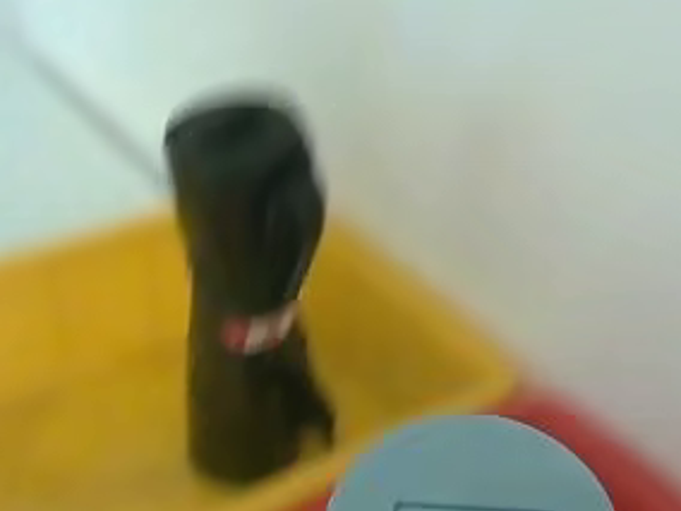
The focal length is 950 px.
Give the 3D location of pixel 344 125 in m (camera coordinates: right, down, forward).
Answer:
(0.002, -0.056, 0.426)

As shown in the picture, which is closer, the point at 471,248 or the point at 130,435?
the point at 471,248

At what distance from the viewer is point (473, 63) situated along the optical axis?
348 mm

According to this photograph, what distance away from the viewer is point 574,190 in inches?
12.75

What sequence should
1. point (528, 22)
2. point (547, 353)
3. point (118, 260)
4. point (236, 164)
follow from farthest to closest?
point (118, 260), point (547, 353), point (528, 22), point (236, 164)

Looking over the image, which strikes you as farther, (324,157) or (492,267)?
(324,157)

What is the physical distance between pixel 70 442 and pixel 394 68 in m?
0.206

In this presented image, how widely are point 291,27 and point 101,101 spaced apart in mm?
240

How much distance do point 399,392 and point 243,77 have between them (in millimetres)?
182

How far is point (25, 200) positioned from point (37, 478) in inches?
8.65

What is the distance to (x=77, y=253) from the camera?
1.346ft

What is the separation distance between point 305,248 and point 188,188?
4.3 centimetres

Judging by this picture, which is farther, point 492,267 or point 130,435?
point 130,435

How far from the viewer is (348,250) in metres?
0.419

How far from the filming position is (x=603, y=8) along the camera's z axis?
0.966 feet

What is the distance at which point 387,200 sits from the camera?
414 mm

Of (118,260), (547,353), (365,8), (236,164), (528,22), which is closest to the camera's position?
(236,164)

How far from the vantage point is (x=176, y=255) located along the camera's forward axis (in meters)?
0.439

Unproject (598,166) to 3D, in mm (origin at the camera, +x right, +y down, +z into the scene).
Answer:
(85, -29, 312)

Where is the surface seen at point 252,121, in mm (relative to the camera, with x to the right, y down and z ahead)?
(-27, -42, 310)

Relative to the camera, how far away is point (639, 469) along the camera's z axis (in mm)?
317

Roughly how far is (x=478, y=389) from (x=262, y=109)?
5.01 inches

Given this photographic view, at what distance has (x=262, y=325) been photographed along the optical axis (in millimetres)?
332
